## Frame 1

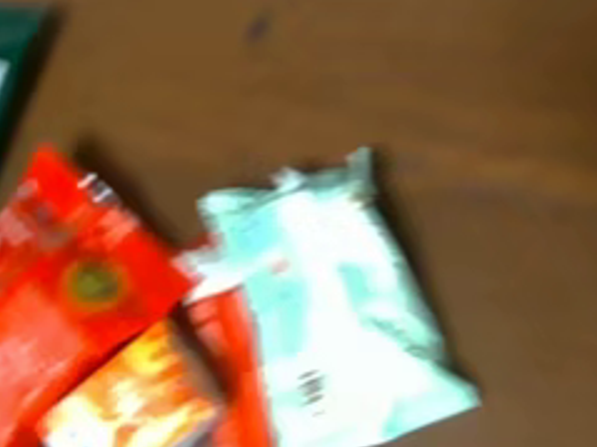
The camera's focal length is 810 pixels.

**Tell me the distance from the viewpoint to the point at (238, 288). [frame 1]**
Its depth is about 14.7 in.

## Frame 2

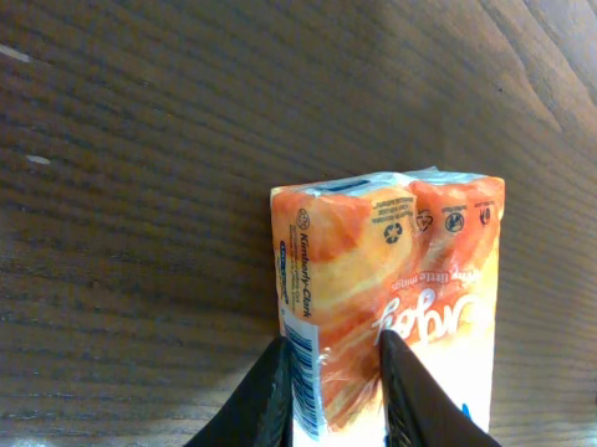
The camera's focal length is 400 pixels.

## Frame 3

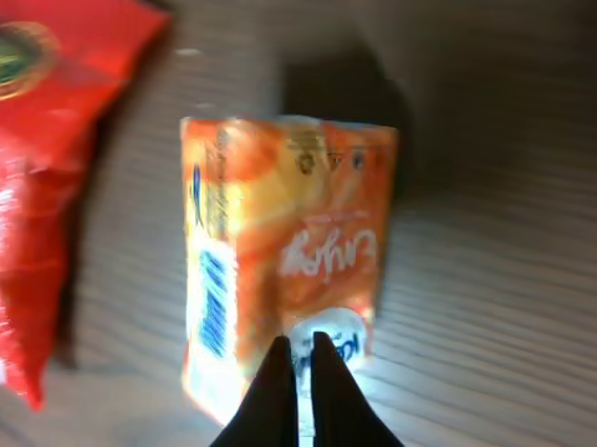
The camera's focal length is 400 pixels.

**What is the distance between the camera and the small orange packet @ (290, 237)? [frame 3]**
3.7 in, roughly.

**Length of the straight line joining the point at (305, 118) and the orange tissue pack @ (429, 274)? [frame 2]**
My estimate is 1.9 in.

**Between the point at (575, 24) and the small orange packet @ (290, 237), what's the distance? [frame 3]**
Straight line: 3.7 in.

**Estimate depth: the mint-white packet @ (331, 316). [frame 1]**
The mint-white packet @ (331, 316) sits about 13.8 in away.

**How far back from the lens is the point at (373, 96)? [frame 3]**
The camera is 4.8 in from the point at (373, 96).

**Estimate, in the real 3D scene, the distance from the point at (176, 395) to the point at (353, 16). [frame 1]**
Best guess: 8.3 in.

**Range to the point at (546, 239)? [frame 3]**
Close to 4.8 in.

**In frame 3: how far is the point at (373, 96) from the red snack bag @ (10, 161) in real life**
Straight line: 4.3 in.

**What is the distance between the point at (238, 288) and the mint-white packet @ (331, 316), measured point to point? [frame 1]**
1.9 in or so.

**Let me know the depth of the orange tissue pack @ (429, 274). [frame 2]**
Approximately 3.6 in.

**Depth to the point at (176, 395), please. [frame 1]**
Close to 13.7 in.

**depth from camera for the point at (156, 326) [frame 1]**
It's about 14.5 in away.

